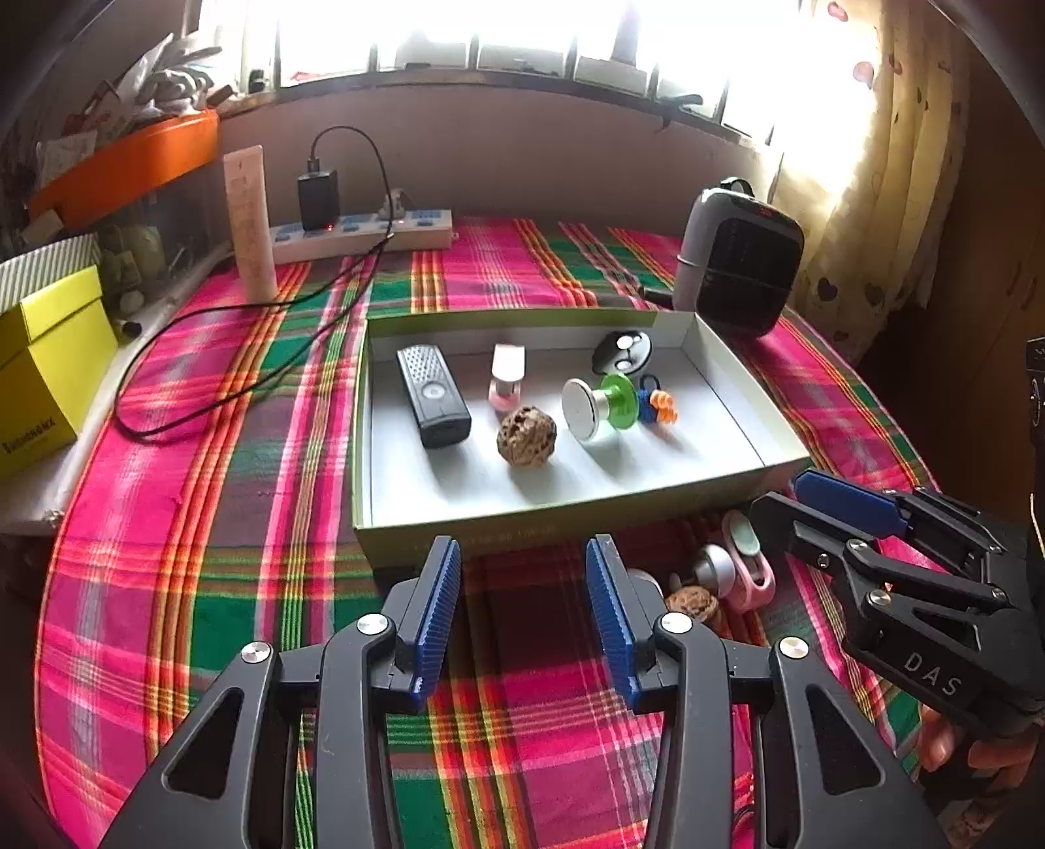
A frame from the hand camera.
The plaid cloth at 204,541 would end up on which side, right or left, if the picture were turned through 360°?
Left.
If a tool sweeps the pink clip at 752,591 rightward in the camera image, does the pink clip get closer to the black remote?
No.
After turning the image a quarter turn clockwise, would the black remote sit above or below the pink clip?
Above.
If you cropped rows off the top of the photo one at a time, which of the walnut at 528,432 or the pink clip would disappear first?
The walnut.
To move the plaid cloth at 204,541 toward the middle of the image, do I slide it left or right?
Right.
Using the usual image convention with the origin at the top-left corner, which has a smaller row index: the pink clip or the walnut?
The walnut.
